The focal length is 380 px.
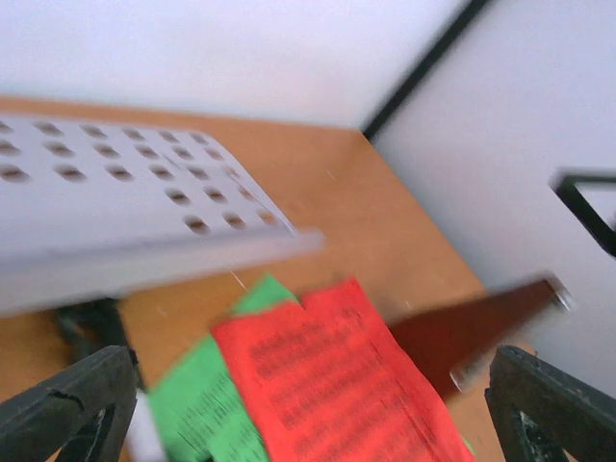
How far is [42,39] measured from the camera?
37.9 cm

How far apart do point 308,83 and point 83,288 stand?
0.52 m

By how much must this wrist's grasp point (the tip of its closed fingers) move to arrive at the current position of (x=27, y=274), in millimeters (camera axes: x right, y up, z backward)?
(-170, 9, -131)

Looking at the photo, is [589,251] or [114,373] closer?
[114,373]

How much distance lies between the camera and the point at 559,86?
0.63 meters

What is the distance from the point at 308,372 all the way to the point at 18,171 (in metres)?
0.32

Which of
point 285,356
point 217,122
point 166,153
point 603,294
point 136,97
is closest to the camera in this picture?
point 285,356

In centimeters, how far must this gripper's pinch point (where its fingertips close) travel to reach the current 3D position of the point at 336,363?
33.0

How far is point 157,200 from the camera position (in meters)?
0.36

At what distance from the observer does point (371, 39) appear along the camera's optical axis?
0.64 m

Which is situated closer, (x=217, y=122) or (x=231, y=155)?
(x=231, y=155)

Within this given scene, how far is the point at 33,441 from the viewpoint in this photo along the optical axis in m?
0.06

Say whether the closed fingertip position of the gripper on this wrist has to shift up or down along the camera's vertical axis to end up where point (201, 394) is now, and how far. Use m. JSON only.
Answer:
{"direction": "down", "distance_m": 0.101}

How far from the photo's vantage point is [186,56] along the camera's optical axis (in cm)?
48.1

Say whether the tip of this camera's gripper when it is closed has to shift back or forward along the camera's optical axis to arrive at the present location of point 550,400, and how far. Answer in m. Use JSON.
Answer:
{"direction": "back", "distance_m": 0.025}

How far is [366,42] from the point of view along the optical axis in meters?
0.64

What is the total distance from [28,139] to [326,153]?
45.9 centimetres

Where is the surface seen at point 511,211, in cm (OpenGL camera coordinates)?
(38.6, 3.9, -69.8)

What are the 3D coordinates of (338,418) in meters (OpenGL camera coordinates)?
(0.033, -0.183, -0.368)

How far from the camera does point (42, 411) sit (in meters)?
0.06

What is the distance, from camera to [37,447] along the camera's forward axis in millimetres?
63

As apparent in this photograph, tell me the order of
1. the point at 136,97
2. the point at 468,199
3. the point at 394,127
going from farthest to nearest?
the point at 394,127 → the point at 468,199 → the point at 136,97

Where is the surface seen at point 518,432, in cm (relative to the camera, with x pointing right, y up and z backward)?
(4.6, -4.3, -8.1)

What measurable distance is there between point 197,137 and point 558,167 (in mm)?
596

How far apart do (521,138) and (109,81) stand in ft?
2.19

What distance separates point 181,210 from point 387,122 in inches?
24.17
